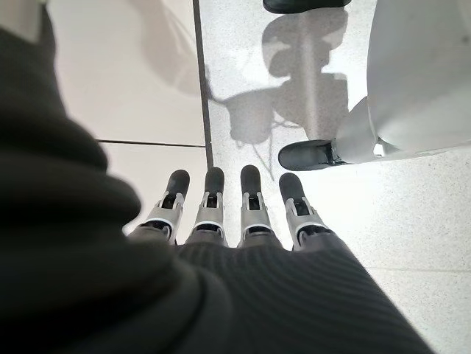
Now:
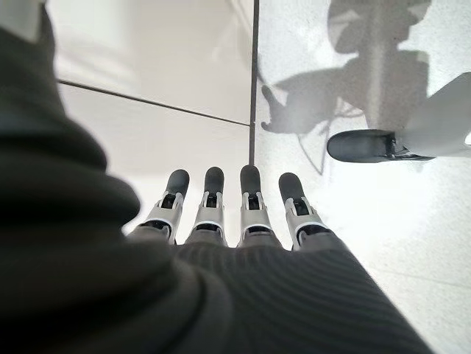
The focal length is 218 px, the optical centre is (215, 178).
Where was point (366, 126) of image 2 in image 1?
[308, 138]
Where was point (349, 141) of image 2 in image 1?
[296, 152]
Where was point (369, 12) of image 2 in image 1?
[297, 38]
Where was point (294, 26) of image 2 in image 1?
[235, 52]
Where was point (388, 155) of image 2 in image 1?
[330, 161]
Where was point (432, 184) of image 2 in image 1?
[369, 182]
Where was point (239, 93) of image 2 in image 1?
[191, 117]
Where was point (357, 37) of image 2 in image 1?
[290, 60]
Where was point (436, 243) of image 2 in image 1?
[381, 234]
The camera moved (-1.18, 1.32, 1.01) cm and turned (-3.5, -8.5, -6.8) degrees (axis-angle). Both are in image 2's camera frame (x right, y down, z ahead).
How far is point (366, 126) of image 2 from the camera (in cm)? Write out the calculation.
Match in image 1: (308, 138)
Lens distortion: small
With the camera's turn undone = (308, 138) rotated by (3.5, 8.5, 6.8) degrees = (356, 135)
Shift in x = 356 − 366 = -10 px
Pixels from centre = 356 − 215 = 141 px
Depth = (focal length × move right − pixels from centre × move ahead) ÷ shift = (218 × (-1.18) − 141 × 1.01) ÷ (-10) = (-257.24 − 142.41) ÷ (-10) = -399.65 ÷ (-10) = 40.0 cm
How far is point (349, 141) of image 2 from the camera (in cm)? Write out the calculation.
Match in image 1: (296, 152)
Lens distortion: small
With the camera's turn undone = (296, 152) rotated by (3.5, 8.5, 6.8) degrees = (340, 149)
Shift in x = 340 − 349 = -9 px, too small to triangulate
Estimated depth ≈ 39.6 cm
